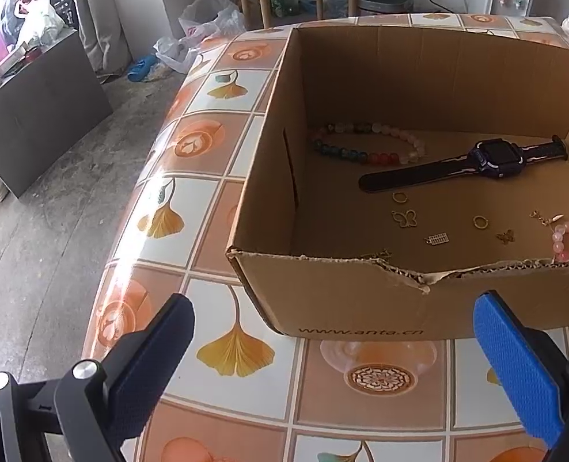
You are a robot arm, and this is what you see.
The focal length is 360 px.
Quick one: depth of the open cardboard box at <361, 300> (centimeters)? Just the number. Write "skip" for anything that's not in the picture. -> 15.8
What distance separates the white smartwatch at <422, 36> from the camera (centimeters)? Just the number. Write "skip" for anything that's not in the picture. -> skip
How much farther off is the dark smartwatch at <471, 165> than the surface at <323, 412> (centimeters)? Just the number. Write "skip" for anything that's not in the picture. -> 8.5
